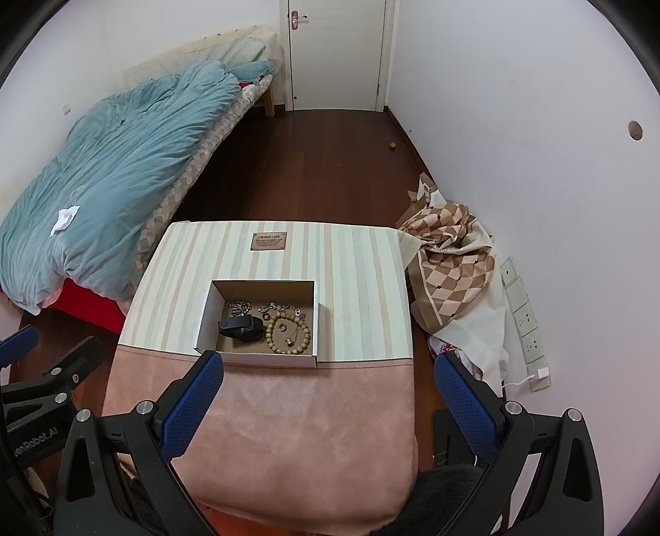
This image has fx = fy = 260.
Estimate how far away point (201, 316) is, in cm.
35.1
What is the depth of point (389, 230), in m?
0.548
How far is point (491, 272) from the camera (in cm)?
68.7
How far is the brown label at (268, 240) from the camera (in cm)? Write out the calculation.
Physical span ~ 7.4 cm
Edges: (252, 241), (286, 240)
Apparent span = sqrt((286 - 252)**2 + (241 - 240)**2) = 34 px
Distance = focal length * physical span / apparent span = 260 * 7.4 / 34 = 56.6 cm
